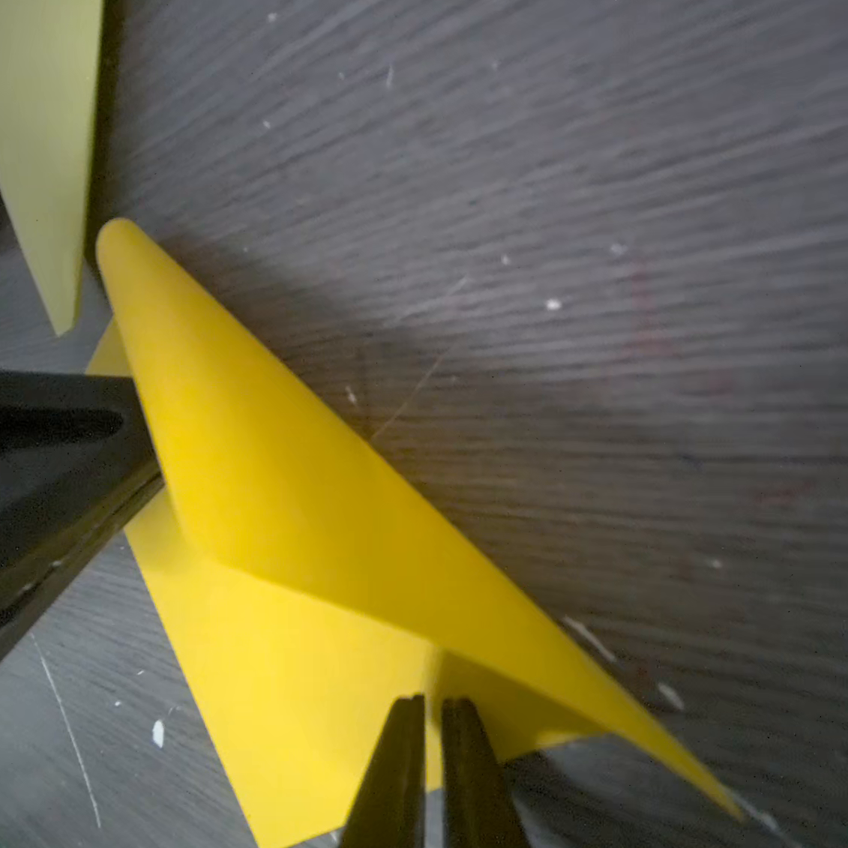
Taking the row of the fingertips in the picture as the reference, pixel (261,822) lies below it.
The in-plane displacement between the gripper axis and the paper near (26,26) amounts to 4.5 inches left and 4.7 inches up.
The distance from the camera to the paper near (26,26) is 5.4 inches.
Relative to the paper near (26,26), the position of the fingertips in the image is lower.
